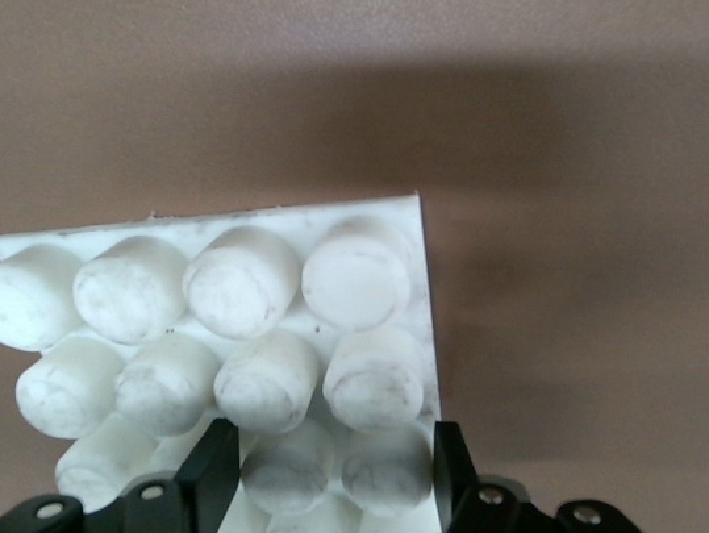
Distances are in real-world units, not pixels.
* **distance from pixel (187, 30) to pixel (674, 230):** 0.131 m
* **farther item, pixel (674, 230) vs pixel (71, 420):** Pixel (71, 420)
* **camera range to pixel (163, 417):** 0.145 m
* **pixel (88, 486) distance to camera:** 0.154 m
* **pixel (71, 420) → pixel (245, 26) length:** 0.120 m
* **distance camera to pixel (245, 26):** 0.121 m
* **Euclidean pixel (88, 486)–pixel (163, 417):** 0.036 m
